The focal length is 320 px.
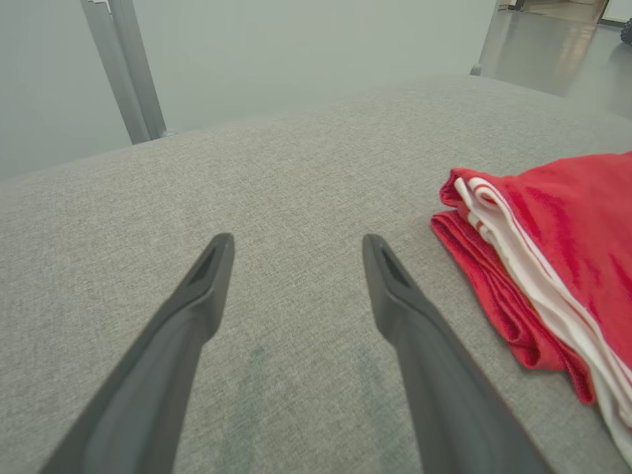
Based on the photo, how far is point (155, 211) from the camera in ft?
0.689

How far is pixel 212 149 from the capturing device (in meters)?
0.286

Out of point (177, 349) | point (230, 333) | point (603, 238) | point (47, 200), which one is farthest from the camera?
point (47, 200)

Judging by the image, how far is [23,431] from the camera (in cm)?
11.0

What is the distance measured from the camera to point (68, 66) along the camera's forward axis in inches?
17.59

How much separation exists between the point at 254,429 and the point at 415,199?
6.93 inches

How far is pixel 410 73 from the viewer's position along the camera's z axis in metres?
0.893

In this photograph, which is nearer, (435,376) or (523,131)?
(435,376)

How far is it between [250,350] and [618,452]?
152 millimetres

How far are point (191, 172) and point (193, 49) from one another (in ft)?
1.419

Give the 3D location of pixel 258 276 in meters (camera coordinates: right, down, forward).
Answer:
(-0.031, 0.021, 0.171)

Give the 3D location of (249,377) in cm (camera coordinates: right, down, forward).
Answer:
(-2.8, 5.9, 13.3)

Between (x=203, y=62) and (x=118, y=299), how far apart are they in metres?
0.563

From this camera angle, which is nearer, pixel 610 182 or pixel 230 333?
pixel 230 333

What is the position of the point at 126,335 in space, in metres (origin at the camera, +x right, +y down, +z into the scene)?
(-0.088, 0.046, 0.141)

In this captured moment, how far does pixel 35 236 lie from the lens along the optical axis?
7.38 inches

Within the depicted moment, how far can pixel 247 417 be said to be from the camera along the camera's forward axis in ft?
0.402

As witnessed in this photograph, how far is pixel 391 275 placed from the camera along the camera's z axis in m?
0.092

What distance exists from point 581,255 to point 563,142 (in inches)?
8.76

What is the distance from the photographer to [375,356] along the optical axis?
0.475 feet

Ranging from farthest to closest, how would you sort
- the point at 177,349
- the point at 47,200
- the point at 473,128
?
the point at 473,128, the point at 47,200, the point at 177,349

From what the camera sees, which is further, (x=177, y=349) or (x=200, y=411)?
(x=200, y=411)

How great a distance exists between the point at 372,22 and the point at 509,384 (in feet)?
2.678
